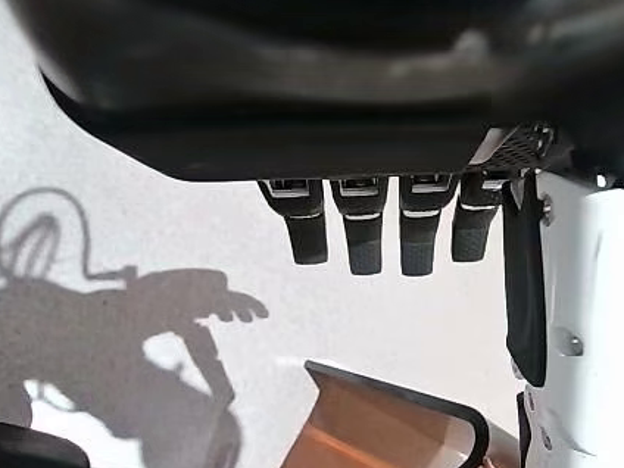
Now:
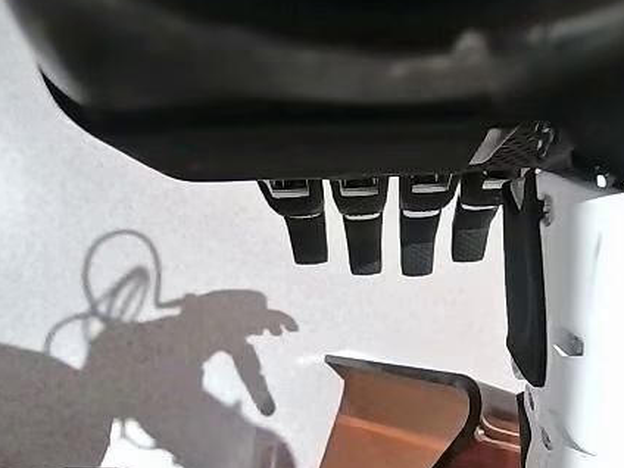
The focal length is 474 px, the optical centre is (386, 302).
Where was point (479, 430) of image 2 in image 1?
[479, 467]
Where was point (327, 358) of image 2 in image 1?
[307, 363]
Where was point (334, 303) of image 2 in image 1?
[326, 309]
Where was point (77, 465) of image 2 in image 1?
[10, 422]
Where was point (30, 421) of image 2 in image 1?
out of view
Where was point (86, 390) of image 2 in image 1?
[45, 343]
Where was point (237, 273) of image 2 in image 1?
[235, 256]
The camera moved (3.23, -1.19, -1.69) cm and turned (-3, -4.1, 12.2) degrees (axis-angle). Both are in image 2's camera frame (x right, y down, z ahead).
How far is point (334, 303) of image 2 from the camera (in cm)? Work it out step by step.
Same point in image 1: (326, 309)
Lens distortion: small
With the camera's turn undone = (326, 309) rotated by (3, 4.1, -12.2) degrees = (360, 293)
Shift in x = 360 - 334 = 26 px
Pixels from centre = 360 - 386 = -26 px
Depth = (focal length · move right - pixels from centre · move ahead) / shift = (474 · 3.23 - (-26) · (-1.69)) / 26 = (1531.02 - 43.94) / 26 = 1487.08 / 26 = 57.2 cm
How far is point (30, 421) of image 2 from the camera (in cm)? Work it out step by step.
Same point in image 1: out of view, so can't triangulate
Estimated depth ≈ 42.6 cm
